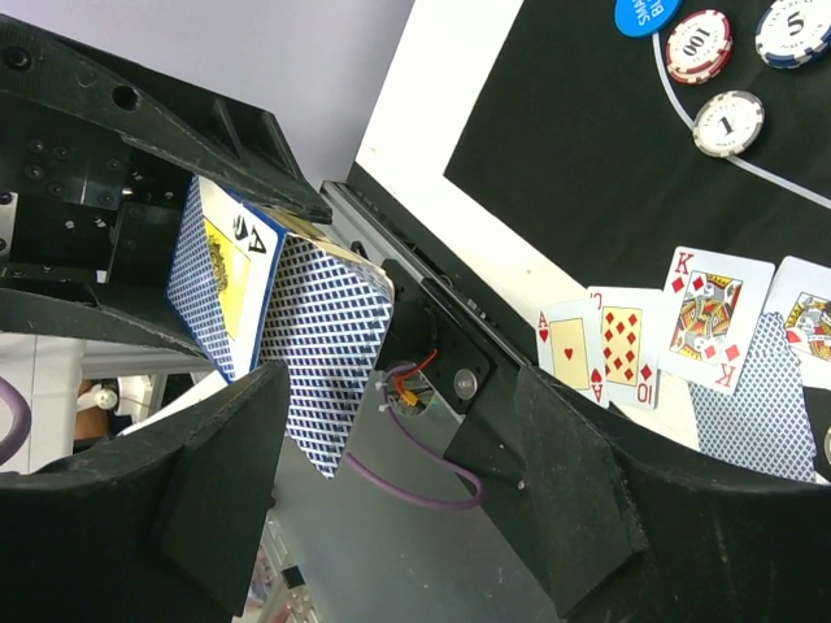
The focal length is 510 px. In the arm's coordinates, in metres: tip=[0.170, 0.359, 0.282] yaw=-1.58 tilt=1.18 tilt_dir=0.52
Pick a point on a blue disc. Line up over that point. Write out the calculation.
Blue disc: at (639, 18)
Going straight down, the gripper lands at: (739, 355)
Offset right in the picture ≈ -0.055 m
Offset up in the picture ≈ 0.250 m
Picture right, in the arm's axes = (cos(yaw), sin(yaw)) = (cos(-1.58), sin(-1.58)) = (-0.009, -1.000)
Picture up, in the arm's axes = (-sin(yaw), cos(yaw)) = (1.000, -0.009)
Move = offset right × picture right + offset up × picture up = -0.055 × (-0.009, -1.000) + 0.250 × (1.000, -0.009) = (0.250, 0.053) m
Target = tip + move = (0.170, 0.359) + (0.250, 0.053) = (0.420, 0.412) m
Length of the move = √(0.250² + 0.053²) = 0.256 m
Lined up to begin with (within 0.02 m)? 0.256 ≥ 0.02, so no
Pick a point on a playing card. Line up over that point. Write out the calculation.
Playing card: at (630, 310)
Going straight down, the gripper lands at: (739, 355)
Offset right in the picture ≈ -0.073 m
Offset up in the picture ≈ 0.032 m
Picture right, in the arm's axes = (cos(yaw), sin(yaw)) = (cos(-1.58), sin(-1.58)) = (-0.009, -1.000)
Picture up, in the arm's axes = (-sin(yaw), cos(yaw)) = (1.000, -0.009)
Move = offset right × picture right + offset up × picture up = -0.073 × (-0.009, -1.000) + 0.032 × (1.000, -0.009) = (0.033, 0.073) m
Target = tip + move = (0.170, 0.359) + (0.033, 0.073) = (0.203, 0.432) m
Length of the move = √(0.033² + 0.073²) = 0.080 m
Lined up to begin with (within 0.02 m)? 0.080 ≥ 0.02, so no
